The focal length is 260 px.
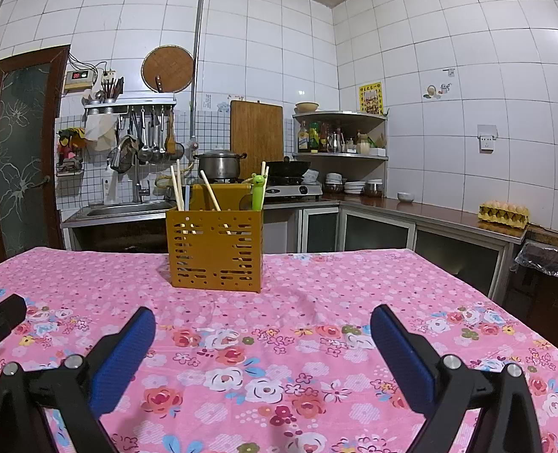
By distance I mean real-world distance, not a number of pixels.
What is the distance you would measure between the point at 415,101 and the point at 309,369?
196.3 centimetres

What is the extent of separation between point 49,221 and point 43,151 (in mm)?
457

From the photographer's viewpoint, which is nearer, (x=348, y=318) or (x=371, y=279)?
(x=348, y=318)

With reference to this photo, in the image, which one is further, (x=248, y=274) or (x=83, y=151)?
(x=83, y=151)

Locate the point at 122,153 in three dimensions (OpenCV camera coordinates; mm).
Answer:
(-838, -400, 1194)

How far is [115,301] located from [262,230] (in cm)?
25.6

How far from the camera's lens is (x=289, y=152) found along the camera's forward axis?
2.02 meters

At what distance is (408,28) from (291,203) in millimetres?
1713

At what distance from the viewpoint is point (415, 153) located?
65.46 inches

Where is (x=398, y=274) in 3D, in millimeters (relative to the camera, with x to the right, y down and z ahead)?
(234, 92, 468)

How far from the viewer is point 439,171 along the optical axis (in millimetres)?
1519

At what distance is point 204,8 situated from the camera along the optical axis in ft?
4.63

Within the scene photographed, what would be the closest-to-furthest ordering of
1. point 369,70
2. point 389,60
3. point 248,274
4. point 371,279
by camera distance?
point 248,274 → point 371,279 → point 389,60 → point 369,70

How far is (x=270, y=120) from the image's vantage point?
6.104ft

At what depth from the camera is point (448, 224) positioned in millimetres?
999

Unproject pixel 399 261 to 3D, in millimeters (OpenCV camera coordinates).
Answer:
(271, 76, 539)

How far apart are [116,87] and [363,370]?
179.3cm

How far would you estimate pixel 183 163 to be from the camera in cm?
160.5

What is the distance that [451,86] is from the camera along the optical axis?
1.30 m

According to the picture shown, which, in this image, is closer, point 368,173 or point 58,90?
point 58,90

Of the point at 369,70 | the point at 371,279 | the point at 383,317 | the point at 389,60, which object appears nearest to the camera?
the point at 383,317

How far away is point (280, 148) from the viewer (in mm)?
1949

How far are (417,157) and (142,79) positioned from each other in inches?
76.85
